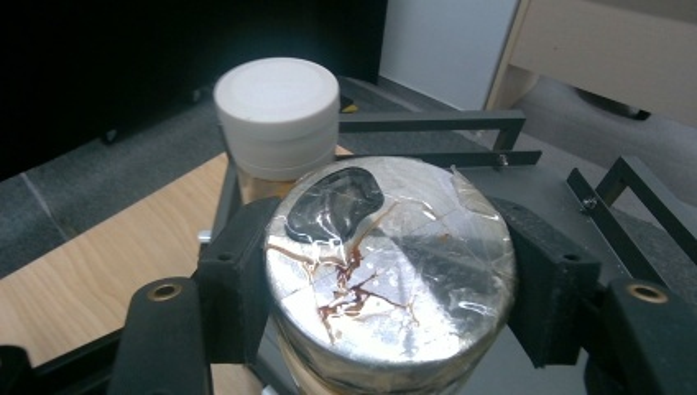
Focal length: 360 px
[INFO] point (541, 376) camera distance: 212 millimetres
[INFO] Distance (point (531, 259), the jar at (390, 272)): 32 millimetres
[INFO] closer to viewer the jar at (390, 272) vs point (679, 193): the jar at (390, 272)
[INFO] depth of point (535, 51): 1381 millimetres
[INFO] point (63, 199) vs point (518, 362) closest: point (518, 362)
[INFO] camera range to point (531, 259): 76 millimetres
